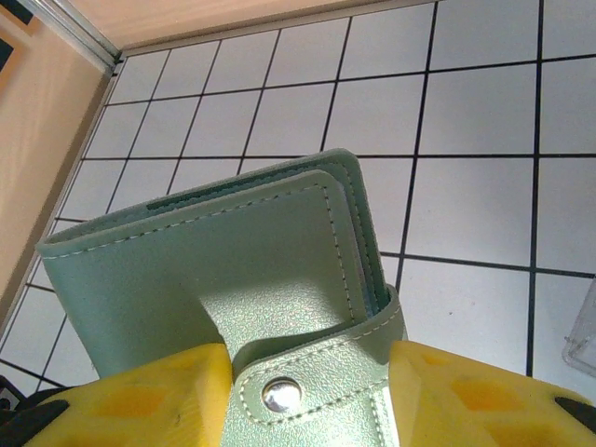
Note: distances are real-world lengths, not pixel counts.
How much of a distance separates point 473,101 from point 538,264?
165 millimetres

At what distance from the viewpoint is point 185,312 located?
0.274 ft

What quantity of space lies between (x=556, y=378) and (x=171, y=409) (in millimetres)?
287

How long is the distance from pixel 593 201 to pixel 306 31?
1.225ft

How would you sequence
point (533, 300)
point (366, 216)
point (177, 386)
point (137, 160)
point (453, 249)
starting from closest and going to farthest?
point (177, 386) → point (366, 216) → point (533, 300) → point (453, 249) → point (137, 160)

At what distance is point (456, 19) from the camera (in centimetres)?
39.0

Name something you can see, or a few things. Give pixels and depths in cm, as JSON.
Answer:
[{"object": "metal snap", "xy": [280, 396], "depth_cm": 8.6}, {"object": "card holder", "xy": [234, 270], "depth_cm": 8.2}]

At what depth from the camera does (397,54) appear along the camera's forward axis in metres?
0.404

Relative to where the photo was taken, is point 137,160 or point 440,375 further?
point 137,160

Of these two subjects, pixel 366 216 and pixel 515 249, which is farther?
pixel 515 249

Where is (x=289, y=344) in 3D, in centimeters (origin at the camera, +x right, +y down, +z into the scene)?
(-0.2, 2.8, 8.7)

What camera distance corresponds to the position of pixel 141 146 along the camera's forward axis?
524mm

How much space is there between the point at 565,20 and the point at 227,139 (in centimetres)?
36.9

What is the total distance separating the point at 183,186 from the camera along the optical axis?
1.512 ft

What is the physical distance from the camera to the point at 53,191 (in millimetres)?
615

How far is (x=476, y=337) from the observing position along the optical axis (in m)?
0.280

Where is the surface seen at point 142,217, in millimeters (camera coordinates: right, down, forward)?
(-37, -2, 88)

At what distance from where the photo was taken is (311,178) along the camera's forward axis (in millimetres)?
79
